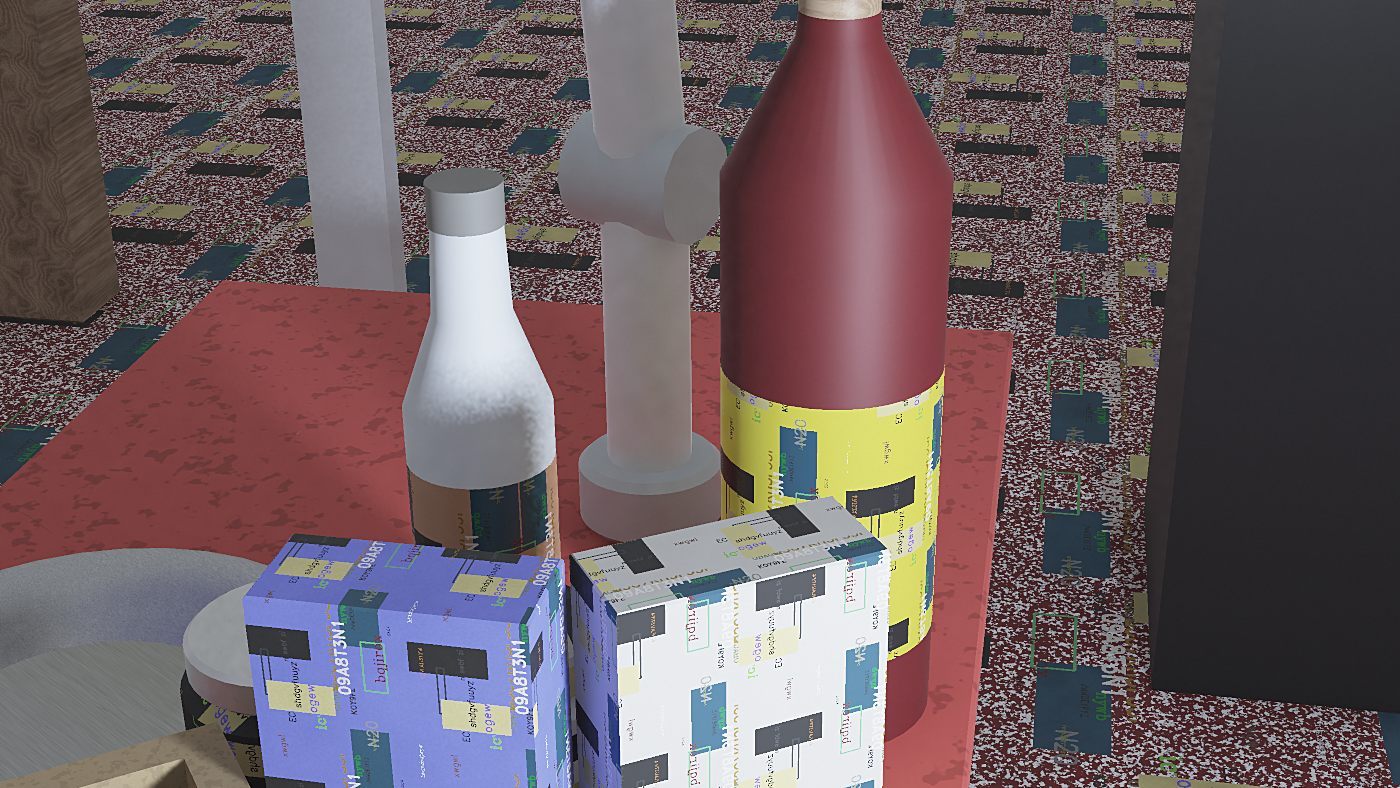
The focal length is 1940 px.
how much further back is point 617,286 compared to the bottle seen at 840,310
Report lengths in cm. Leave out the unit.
19.3
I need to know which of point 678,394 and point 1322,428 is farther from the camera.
point 1322,428
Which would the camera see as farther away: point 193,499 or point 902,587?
point 193,499
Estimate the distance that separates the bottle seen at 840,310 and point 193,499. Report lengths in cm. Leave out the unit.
42.8
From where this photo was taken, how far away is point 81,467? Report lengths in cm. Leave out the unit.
102.2
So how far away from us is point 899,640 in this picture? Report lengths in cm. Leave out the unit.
77.7
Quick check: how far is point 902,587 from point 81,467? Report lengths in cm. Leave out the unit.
48.1
